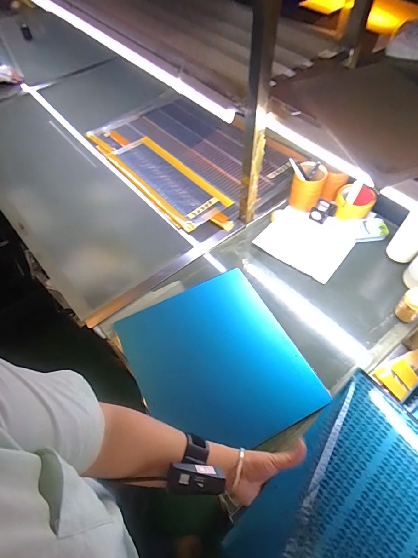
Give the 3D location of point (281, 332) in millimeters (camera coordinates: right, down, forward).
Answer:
(159, 120, 680)

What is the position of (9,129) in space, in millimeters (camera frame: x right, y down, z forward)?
(-719, -526, 1212)

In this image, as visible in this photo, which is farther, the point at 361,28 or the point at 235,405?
the point at 361,28

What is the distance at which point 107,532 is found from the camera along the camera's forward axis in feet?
0.793

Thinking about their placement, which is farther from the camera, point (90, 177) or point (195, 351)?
point (90, 177)

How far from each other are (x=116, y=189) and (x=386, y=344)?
1014mm

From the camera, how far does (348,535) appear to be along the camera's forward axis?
435 mm

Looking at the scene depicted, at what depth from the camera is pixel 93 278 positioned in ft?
2.776

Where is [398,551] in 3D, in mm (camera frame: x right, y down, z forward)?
(289, 414, 433)

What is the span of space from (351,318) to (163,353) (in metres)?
0.444

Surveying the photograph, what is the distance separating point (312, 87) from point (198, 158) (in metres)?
0.484

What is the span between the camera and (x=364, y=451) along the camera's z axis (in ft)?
1.640

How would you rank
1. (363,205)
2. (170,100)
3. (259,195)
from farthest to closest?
(170,100) → (259,195) → (363,205)

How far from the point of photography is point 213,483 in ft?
1.204

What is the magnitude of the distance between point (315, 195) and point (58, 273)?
0.724 m

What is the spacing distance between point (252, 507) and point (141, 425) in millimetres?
216

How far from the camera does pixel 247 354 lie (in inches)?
27.28

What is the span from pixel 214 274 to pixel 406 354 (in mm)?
469

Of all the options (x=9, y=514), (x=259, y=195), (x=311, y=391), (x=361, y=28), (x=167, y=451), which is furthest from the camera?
(x=259, y=195)

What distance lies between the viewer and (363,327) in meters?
0.705

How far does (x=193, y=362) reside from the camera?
714 millimetres

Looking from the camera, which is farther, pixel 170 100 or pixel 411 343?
pixel 170 100

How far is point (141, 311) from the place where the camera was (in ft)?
2.427
